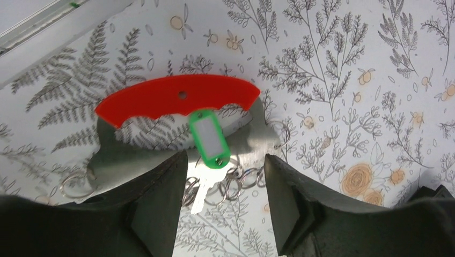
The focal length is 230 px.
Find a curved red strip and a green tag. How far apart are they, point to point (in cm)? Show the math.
Curved red strip: at (151, 99), depth ≈ 16.0 cm
Green tag: at (204, 126), depth ≈ 17.8 cm
Offset in the image plane ≈ 4.0 cm
Depth offset = 17.8 − 16.0 = 1.8 cm
Straight-line distance = √(offset in the image plane² + depth offset²) = √(4.0² + 1.8²) = 4.4 cm
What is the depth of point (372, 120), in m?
0.225
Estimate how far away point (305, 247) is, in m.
0.074
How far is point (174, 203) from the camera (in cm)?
11.9
